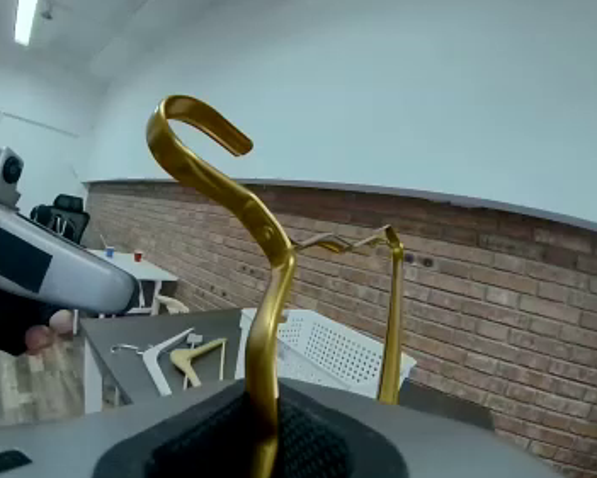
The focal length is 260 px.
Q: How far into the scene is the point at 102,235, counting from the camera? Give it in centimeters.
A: 258.1 cm.
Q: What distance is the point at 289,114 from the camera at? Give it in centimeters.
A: 117.6 cm.
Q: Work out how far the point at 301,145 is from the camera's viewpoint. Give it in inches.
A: 44.2 in.
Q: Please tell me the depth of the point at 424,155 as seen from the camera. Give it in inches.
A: 33.8 in.
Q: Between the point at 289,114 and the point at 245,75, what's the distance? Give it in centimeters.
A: 51.5 cm.
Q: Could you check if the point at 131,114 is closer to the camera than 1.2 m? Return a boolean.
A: False
